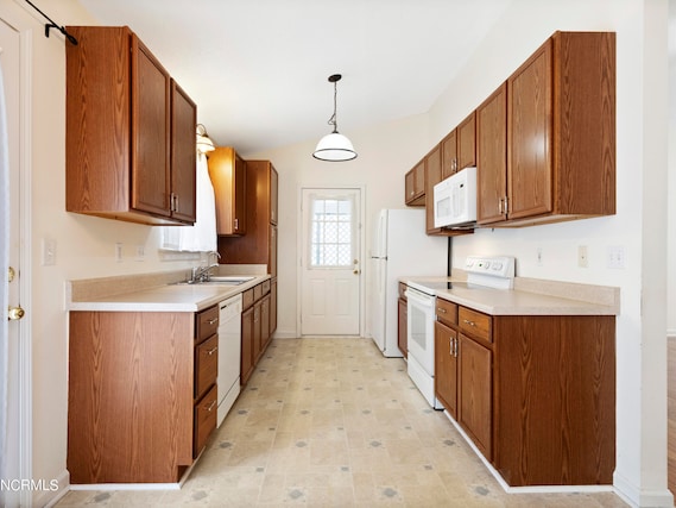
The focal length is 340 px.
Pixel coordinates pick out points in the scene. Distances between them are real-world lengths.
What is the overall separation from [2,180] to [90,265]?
24.4 inches

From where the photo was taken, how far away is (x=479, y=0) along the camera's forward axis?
255 cm

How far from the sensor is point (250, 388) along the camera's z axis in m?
2.96

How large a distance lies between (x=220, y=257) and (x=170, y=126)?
87.3 inches

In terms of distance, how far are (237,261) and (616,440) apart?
11.8ft

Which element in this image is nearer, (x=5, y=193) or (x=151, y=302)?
(x=5, y=193)

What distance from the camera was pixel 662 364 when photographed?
1.58 meters

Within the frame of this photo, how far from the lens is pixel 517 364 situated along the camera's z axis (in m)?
1.69

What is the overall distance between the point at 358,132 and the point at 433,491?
4.15m

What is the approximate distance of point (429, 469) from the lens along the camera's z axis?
6.09ft

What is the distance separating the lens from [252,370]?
3.16 m

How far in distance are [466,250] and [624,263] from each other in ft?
6.30

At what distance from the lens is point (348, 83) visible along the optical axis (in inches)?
131

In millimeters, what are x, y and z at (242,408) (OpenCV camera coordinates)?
(-713, 1157, 2563)

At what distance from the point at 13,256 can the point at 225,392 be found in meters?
1.41

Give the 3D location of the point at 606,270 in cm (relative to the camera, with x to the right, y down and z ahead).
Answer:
(135, 8, 175)

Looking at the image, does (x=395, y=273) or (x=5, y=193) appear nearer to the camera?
(x=5, y=193)

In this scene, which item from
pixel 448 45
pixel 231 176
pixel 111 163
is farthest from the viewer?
pixel 231 176

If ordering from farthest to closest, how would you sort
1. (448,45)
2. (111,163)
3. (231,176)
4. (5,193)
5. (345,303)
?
(345,303) → (231,176) → (448,45) → (111,163) → (5,193)

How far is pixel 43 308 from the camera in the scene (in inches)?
59.7

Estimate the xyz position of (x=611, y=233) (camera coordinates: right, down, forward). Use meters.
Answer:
(1.36, -0.10, 1.73)

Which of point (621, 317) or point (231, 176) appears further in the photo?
point (231, 176)

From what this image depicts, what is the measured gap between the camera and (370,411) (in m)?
2.55
